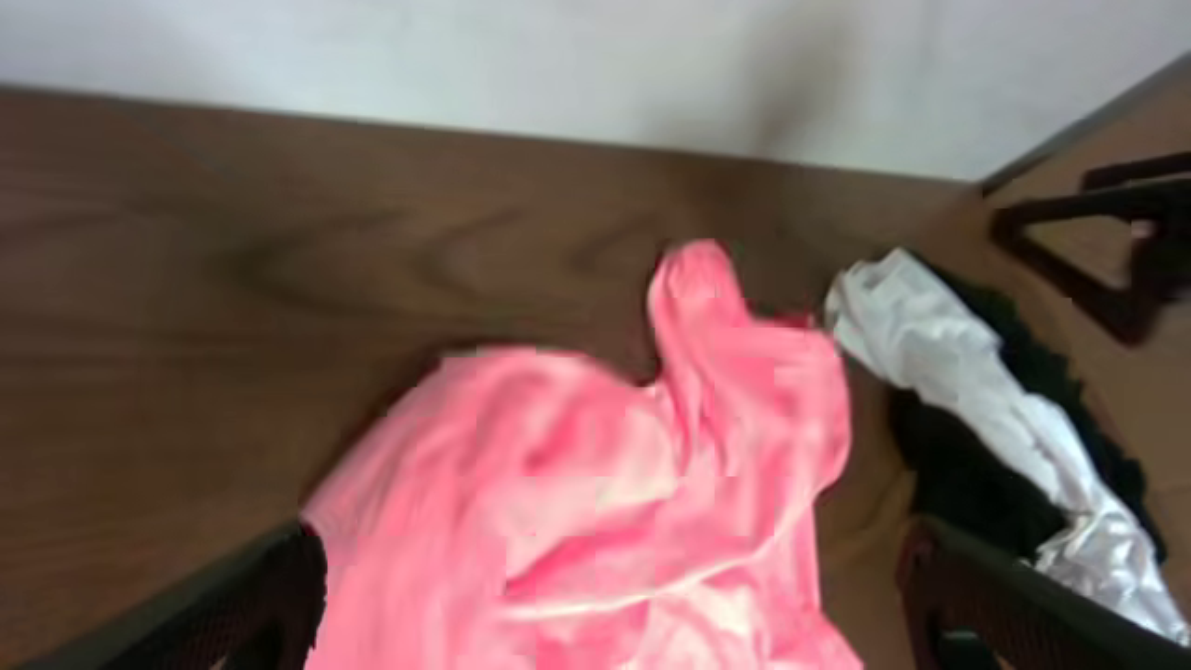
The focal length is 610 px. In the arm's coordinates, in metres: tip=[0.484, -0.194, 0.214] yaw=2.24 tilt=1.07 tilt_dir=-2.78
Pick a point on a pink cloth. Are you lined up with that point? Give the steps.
Pink cloth: pixel (615, 503)
Spot straight below the gripper: (346, 636)
Error right in the image ≈ 0.131 m
Error up in the image ≈ 0.076 m
Image right, in the arm's axes = (cos(yaw), sin(yaw)) = (cos(2.24), sin(2.24)) = (-0.620, 0.784)
Image up, in the arm's axes = (-sin(yaw), cos(yaw)) = (-0.784, -0.620)
Move = error right × image right + error up × image up = 0.131 × (-0.620, 0.784) + 0.076 × (-0.784, -0.620) = (-0.141, 0.056) m
Goal = tip + move = (0.484, -0.194) + (-0.141, 0.056) = (0.343, -0.138) m
Length of the move = √((-0.141)² + 0.056²) = 0.152 m
Lined up (within 0.02 m)? 0.152 ≥ 0.02, so no
